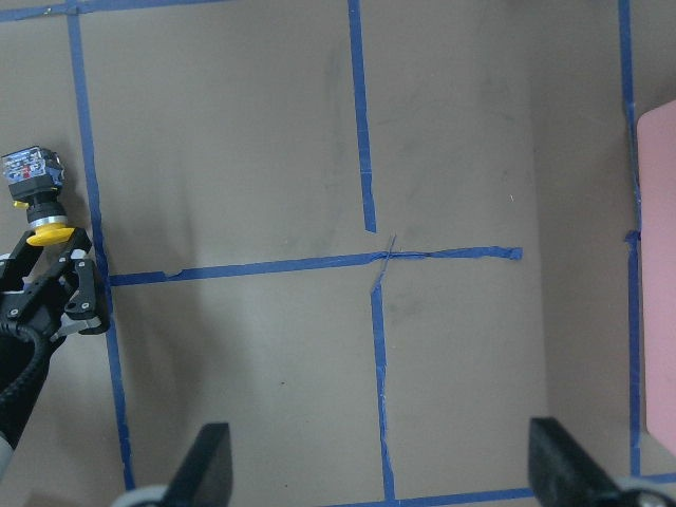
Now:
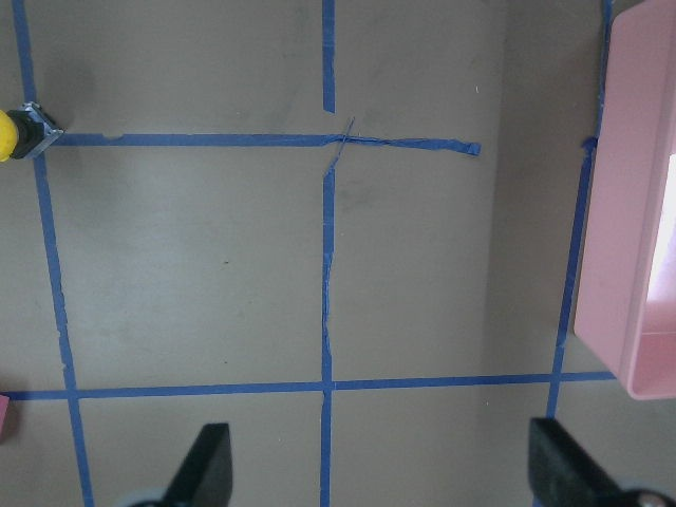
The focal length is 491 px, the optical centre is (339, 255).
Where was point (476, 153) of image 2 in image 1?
[519, 257]
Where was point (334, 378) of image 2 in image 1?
[397, 496]
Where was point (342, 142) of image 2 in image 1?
[386, 258]
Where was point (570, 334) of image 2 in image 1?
[644, 433]
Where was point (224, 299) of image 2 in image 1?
[281, 420]
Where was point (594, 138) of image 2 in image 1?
[636, 232]
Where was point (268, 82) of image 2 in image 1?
[312, 211]
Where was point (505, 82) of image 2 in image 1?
[538, 189]
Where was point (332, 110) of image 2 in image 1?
[373, 230]
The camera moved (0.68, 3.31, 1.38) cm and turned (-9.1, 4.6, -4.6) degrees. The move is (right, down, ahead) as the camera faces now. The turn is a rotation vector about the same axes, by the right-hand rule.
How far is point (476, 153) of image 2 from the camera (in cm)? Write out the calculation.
Match in image 1: (519, 257)
Lens distortion: small
Corrected for the turn = (519, 257) rotated by (9.1, -4.6, 4.6) degrees = (479, 192)
Disparity in y = 192 - 153 = 39 px
Pixels from centre = 192 - 255 = -63 px
Depth = (focal length * move down - pixels from centre * move ahead) / disparity = (491 * 3.31 - (-63) * 1.38) / 39 = (1625.21 - (-86.94)) / 39 = 1712.15 / 39 = 43.9 cm
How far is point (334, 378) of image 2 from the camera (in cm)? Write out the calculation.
Match in image 1: (397, 496)
Lens distortion: small
Corrected for the turn = (397, 496) rotated by (9.1, -4.6, 4.6) degrees = (340, 407)
Disparity in y = 407 - 378 = 29 px
Pixels from centre = 407 - 255 = 152 px
Depth = (focal length * move down - pixels from centre * move ahead) / disparity = (491 * 3.31 - 152 * 1.38) / 29 = (1625.21 - 209.76) / 29 = 1415.45 / 29 = 48.8 cm
